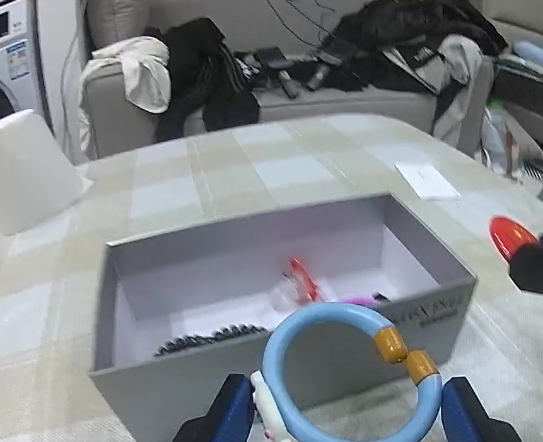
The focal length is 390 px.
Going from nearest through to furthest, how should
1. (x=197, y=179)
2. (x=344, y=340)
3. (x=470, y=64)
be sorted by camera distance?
1. (x=344, y=340)
2. (x=197, y=179)
3. (x=470, y=64)

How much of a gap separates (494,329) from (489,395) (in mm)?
57

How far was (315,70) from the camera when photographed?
1191 mm

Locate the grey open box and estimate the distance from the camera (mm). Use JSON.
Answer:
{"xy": [169, 254], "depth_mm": 227}

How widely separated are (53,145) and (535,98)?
6.549ft

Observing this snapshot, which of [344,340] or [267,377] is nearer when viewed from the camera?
[267,377]

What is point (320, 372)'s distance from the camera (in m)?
0.171

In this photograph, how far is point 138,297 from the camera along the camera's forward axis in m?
0.232

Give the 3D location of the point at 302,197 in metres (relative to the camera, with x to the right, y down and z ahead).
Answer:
(0.030, -0.023, 0.383)

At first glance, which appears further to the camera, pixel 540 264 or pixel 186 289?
pixel 186 289

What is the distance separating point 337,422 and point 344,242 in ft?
0.411

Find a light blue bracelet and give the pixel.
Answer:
(339,437)

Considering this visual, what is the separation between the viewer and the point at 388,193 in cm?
24.7

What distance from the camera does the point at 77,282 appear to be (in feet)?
0.953

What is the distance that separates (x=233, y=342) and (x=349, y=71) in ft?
3.964

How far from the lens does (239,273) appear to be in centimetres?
25.1

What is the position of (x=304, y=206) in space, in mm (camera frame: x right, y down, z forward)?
(20, -9, 243)

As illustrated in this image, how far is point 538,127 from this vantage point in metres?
1.578

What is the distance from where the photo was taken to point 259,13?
1.465 meters
